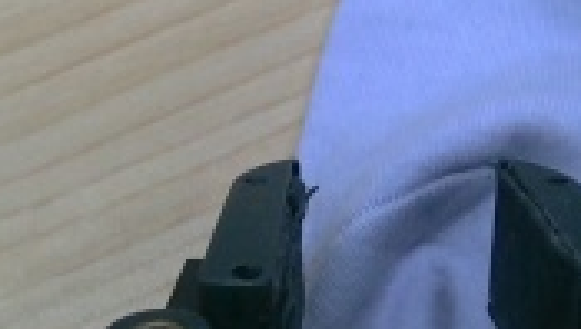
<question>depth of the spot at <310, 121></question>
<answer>13.9 cm</answer>
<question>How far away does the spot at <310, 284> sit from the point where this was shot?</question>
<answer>9.9 cm</answer>
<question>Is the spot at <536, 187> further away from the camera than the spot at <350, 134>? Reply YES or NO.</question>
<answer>NO</answer>
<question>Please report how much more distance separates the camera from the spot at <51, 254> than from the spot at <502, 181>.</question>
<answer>3.4 cm</answer>
